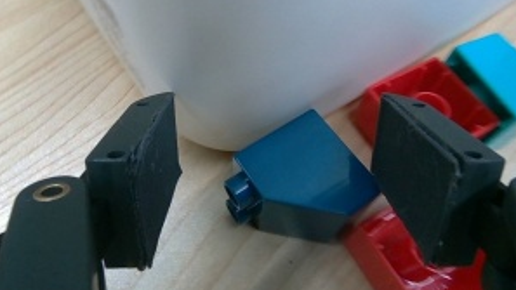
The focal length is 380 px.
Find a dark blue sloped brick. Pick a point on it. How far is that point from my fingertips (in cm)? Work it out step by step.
Where the fingertips would meet: pixel (270, 119), depth ≈ 10.8 cm
Dark blue sloped brick: pixel (306, 177), depth ≈ 10.7 cm
Ahead = object depth - fingertip depth = 10.7 - 10.8 = -0.1 cm
Right of the fingertips ≈ 1.0 cm
Down from the fingertips ≈ 1.7 cm
Distance = √(ahead² + right² + down²) = √((-0.1)² + 1.0² + 1.7²) = 2.0 cm
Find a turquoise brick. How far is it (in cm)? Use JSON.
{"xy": [508, 75], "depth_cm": 12.3}
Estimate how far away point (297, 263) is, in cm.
12.2
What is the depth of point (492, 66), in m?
0.125
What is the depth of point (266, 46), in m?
0.089
